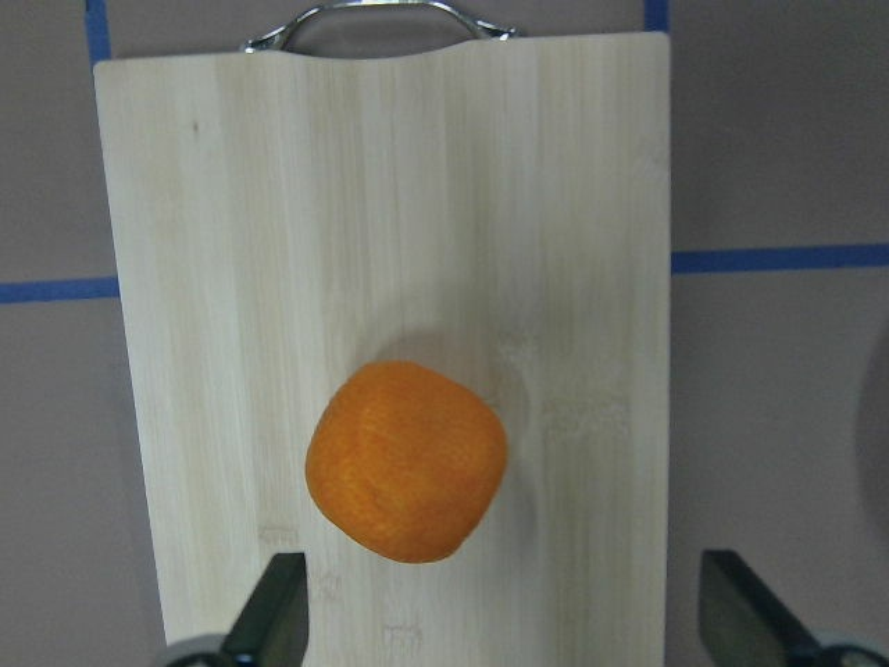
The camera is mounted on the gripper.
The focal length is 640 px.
What lateral offset do the fingertips have to make up to be aligned with the orange, in m? Leave out the unit. Count right as positive.
Answer:
-0.027
How much further along its pointing direction must the tool tip go to reach the level of the orange, in m? Leave out the unit.
Answer:
0.061
